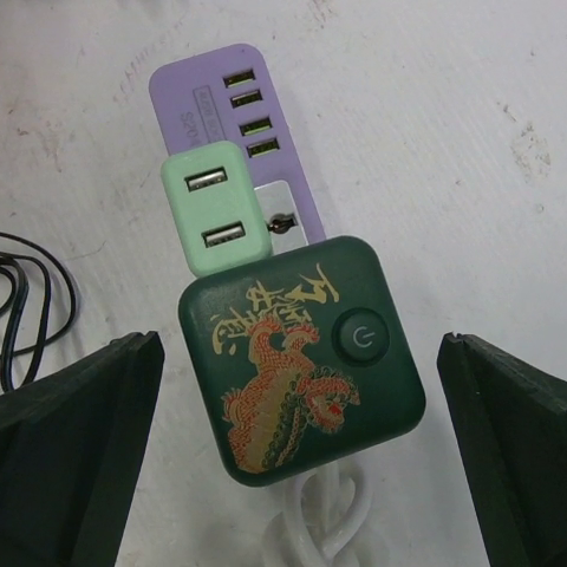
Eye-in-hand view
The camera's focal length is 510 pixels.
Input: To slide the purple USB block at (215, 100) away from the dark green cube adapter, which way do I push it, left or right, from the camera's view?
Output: left
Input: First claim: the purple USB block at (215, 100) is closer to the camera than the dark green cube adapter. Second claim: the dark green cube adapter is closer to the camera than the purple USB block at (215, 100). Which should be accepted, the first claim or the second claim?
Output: the second claim
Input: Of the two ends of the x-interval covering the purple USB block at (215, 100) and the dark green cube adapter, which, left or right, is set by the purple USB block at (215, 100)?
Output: left
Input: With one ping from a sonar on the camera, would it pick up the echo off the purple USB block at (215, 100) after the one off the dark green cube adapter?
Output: yes
